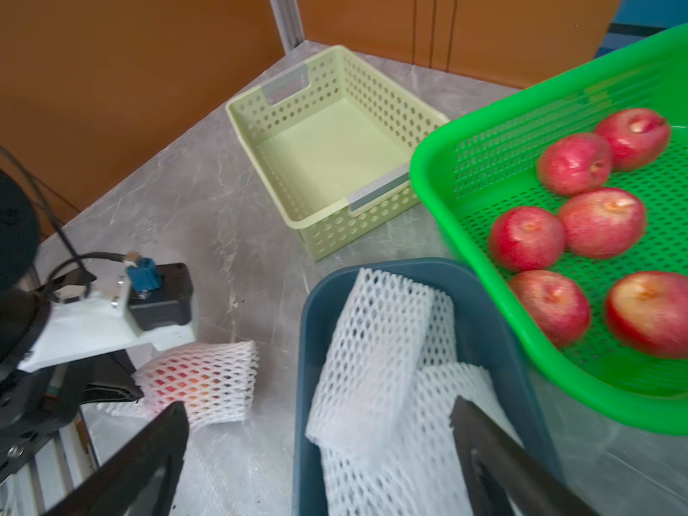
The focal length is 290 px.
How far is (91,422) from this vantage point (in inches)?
12.01

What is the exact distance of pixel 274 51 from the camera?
719mm

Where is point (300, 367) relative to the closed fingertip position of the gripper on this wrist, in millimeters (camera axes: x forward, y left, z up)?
(138, 28, -34)

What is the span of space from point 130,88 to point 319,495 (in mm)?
696

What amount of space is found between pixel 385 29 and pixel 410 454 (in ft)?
2.173

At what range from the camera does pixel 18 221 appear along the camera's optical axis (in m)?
0.114

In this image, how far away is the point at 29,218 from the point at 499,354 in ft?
0.981

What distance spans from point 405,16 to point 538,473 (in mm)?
654

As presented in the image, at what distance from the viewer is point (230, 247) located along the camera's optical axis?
0.401m

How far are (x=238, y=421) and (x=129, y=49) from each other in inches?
24.98

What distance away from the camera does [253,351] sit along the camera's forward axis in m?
0.284

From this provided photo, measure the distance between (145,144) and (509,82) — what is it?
2.339 ft

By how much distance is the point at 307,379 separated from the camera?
234 mm

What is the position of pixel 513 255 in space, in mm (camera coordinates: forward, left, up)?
(285, -157, 3)

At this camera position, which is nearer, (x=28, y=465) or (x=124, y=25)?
(x=28, y=465)

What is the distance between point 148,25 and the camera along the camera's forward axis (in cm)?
50.9

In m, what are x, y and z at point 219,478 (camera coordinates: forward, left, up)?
(0.263, 0.116, -0.191)

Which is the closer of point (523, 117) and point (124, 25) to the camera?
point (523, 117)

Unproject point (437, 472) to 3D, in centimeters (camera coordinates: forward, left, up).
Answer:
(18.6, -5.6, -12.3)

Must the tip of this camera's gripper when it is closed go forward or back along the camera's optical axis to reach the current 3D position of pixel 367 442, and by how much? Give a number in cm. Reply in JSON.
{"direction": "forward", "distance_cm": 9.6}

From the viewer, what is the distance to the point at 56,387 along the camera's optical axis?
161mm

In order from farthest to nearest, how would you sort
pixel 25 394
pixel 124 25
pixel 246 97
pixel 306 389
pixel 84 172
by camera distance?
pixel 84 172, pixel 124 25, pixel 246 97, pixel 306 389, pixel 25 394

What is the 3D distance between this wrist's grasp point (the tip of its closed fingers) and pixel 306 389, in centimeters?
14.6

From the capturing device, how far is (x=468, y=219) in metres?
0.357

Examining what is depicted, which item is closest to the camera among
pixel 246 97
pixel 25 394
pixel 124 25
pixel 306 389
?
pixel 25 394

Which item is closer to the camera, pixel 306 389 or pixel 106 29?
pixel 306 389

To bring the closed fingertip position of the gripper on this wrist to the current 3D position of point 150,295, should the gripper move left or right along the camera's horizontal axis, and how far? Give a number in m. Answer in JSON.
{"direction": "left", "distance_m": 0.114}
